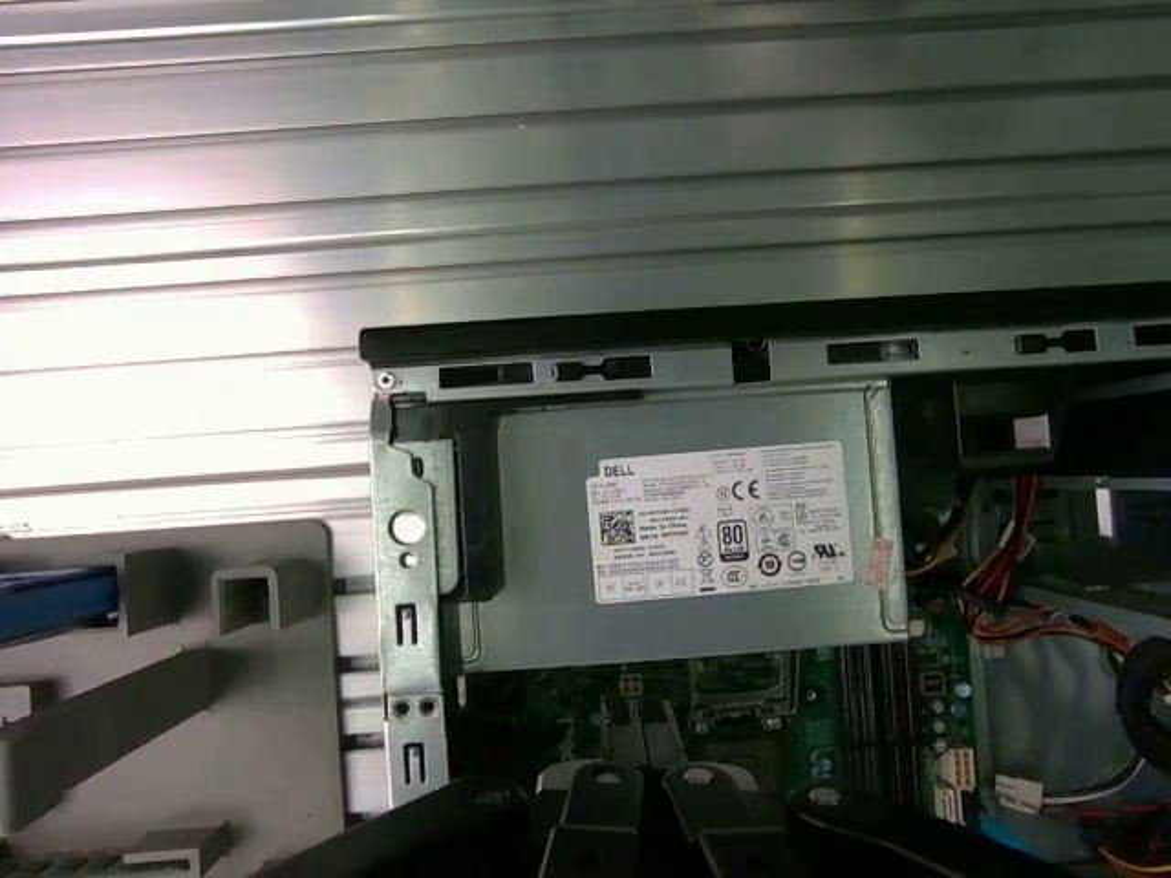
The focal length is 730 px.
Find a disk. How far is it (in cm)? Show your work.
Position in the image: (46, 606)
Edges: (56, 570), (61, 632)
Span in pixels = sqrt((61 - 56)**2 + (632 - 570)**2) = 62 px
True span ~ 2.6 cm
Depth = focal length * true span / span in pixels = 730 * 2.6 / 62 = 30.6 cm
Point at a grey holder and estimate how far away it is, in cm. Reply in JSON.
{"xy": [204, 723], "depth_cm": 36.1}
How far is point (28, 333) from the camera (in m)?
0.375
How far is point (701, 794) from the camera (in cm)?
10.8
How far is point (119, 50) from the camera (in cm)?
38.3
